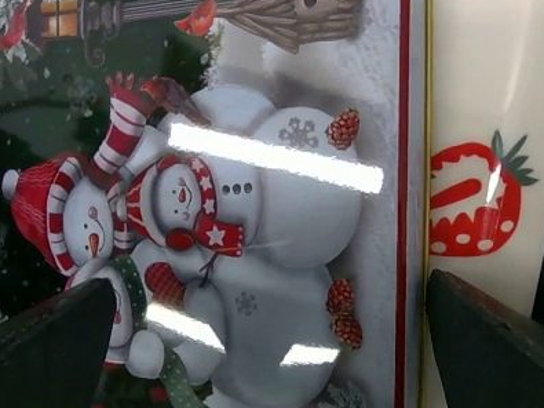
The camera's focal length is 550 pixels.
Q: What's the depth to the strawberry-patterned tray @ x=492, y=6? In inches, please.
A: 5.2 inches from the camera.
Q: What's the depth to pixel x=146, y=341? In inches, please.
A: Approximately 6.3 inches.
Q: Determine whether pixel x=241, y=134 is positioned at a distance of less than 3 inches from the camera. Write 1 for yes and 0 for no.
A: 0
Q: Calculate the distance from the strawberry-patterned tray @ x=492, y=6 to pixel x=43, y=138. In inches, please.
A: That's roughly 5.4 inches.
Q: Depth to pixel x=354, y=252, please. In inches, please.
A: Looks like 5.2 inches.
